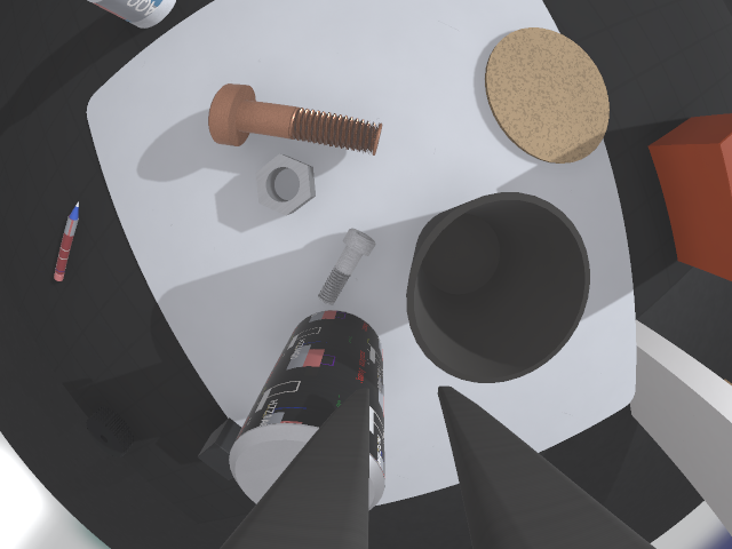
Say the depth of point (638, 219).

Approx. 19.8cm

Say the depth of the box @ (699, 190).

Approx. 14.7cm

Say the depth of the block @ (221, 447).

Approx. 22.2cm

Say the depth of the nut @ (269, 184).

Approx. 19.2cm

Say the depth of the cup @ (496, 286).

Approx. 19.9cm

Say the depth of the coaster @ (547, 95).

Approx. 17.5cm

